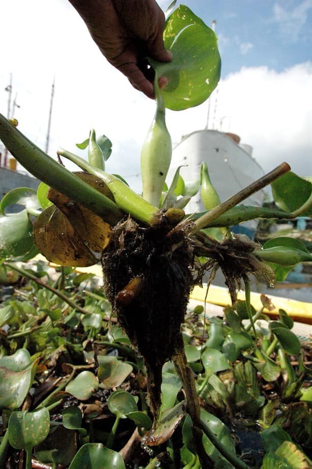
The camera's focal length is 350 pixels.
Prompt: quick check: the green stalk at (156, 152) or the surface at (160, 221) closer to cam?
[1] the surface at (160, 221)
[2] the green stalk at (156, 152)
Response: 1

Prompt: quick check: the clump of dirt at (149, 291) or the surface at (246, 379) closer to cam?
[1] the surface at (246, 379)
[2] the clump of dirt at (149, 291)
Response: 2

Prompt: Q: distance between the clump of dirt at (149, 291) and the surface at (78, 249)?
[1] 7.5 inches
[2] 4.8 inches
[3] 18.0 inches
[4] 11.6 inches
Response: 2

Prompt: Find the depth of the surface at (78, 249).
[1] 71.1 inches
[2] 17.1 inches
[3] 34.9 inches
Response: 2

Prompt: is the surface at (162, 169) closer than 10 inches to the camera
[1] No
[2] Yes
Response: 1

